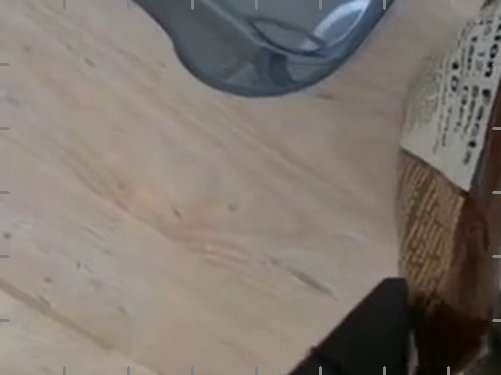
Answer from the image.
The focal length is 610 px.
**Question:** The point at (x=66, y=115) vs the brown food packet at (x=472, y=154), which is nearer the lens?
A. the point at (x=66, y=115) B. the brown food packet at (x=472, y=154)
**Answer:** B

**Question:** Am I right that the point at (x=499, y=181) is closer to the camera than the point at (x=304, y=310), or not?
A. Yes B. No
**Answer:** A

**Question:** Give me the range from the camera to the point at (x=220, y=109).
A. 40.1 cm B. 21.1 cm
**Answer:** B

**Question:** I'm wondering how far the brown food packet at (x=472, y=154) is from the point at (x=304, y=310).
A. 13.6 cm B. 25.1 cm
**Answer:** A

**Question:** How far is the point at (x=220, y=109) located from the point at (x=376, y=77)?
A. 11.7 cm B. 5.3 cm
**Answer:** B

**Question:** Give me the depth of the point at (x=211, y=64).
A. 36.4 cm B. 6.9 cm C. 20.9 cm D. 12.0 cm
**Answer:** C

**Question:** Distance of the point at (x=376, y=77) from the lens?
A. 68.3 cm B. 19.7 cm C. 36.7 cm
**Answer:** B

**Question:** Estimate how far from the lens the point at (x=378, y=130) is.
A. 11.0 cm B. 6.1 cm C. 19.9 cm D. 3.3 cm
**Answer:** C

